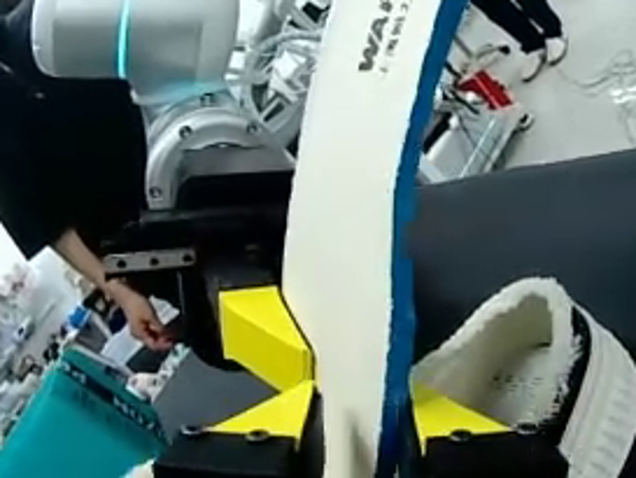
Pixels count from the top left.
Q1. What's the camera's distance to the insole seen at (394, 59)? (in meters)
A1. 0.098m or so.

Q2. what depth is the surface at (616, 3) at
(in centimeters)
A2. It's 197.2cm away.

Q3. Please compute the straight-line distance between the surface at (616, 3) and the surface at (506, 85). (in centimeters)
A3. Around 76.3cm, point to point.

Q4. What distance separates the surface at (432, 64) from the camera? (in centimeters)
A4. Approximately 9.0cm.

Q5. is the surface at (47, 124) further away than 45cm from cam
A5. yes

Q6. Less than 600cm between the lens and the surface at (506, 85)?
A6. yes

